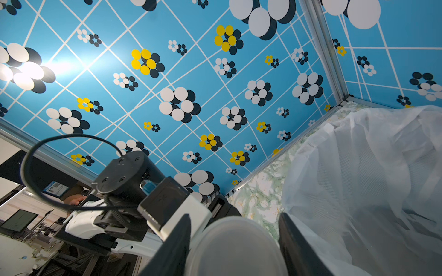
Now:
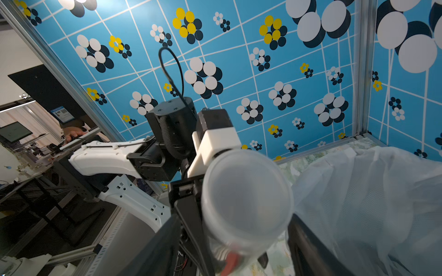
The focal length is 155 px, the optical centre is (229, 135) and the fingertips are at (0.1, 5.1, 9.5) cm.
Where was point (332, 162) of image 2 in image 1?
[315, 143]
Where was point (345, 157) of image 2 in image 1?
[325, 134]
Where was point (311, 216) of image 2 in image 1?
[316, 200]
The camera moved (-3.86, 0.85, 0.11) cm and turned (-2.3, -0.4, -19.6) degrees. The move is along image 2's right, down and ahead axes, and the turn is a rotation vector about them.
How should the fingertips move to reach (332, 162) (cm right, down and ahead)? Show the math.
In image 1: (315, 143)
Lens distortion: small
Corrected for the turn = (315, 143) rotated by (2.3, 0.4, 19.6) degrees = (309, 165)
Shift in x = 309 - 332 = -23 px
Pixels from centre = 309 - 229 = 80 px
Depth = (focal length * move right - pixels from centre * move ahead) / shift = (155 * (-3.86) - 80 * 0.11) / (-23) = (-598.3 - 8.8) / (-23) = -607.1 / (-23) = 26.4 cm
Right of the camera: about 17.6 cm
Down from the camera: about 4.4 cm
Offset = (right, down, depth) - fingertips = (17.6, 4.4, 26.4) - (0.1, 5.1, 9.5) = (17.5, -0.7, 16.9) cm
Between the fingers? no
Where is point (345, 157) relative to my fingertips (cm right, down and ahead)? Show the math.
In image 1: (325, 134)
Lens distortion: small
Corrected for the turn = (325, 134) rotated by (2.3, 0.4, 19.6) degrees = (322, 160)
Shift in x = 322 - 345 = -23 px
Pixels from centre = 322 - 229 = 93 px
Depth = (focal length * move right - pixels from centre * move ahead) / shift = (155 * (-3.86) - 93 * 0.11) / (-23) = (-598.3 - 10.23) / (-23) = -608.53 / (-23) = 26.5 cm
Right of the camera = (x - centre x) * depth / focal length = (345 - 229) * 26.5 / 155 = 19.8 cm
Down from the camera = (y - centre y) * depth / focal length = (157 - 135) * 26.5 / 155 = 3.8 cm
Offset = (right, down, depth) - fingertips = (19.8, 3.8, 26.5) - (0.1, 5.1, 9.5) = (19.7, -1.3, 17.0) cm
Between the fingers? no
